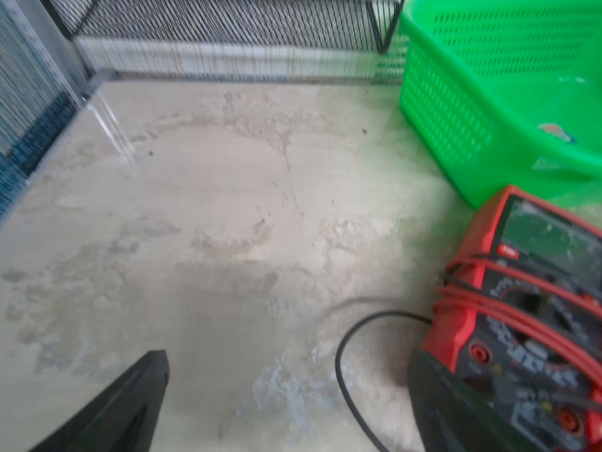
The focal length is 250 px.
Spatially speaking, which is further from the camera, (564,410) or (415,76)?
(415,76)

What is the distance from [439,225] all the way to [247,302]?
0.601 ft

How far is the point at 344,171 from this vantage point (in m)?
0.268

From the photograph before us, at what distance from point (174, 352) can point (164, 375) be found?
0.088m

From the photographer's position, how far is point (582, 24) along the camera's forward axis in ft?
1.023

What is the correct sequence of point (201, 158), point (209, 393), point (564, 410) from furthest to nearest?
point (201, 158) → point (209, 393) → point (564, 410)

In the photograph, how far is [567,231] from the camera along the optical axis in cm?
18.3

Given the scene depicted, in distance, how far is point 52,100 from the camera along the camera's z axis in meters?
0.315

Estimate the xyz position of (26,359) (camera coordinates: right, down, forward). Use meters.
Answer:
(-0.181, 0.082, 0.159)

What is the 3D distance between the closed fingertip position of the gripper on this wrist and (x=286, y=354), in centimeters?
8.4

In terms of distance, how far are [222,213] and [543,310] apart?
229 mm

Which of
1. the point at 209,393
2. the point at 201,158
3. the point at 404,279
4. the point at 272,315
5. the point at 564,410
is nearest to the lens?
the point at 564,410

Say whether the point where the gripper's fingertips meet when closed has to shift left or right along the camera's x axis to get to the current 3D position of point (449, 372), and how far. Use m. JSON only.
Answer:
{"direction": "right", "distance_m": 0.051}

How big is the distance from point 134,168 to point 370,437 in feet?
0.952

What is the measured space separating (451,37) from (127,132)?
386 millimetres

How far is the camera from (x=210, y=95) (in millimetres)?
330

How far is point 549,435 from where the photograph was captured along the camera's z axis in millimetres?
119

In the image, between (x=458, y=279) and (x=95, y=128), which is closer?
(x=458, y=279)

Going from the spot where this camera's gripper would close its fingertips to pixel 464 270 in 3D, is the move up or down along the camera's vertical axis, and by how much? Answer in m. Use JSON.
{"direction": "up", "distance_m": 0.021}

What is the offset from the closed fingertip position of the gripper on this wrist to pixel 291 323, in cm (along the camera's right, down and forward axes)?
(-0.3, 1.8, 8.8)

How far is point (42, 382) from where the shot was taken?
6.04 inches

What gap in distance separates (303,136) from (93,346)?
0.261 metres

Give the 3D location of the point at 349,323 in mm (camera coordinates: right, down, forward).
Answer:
(34, 66, 187)

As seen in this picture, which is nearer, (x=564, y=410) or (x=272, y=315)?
(x=564, y=410)

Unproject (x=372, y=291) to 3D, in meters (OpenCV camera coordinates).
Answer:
(0.055, 0.047, 0.202)

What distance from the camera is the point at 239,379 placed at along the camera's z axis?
164mm

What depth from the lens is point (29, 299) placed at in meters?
0.178
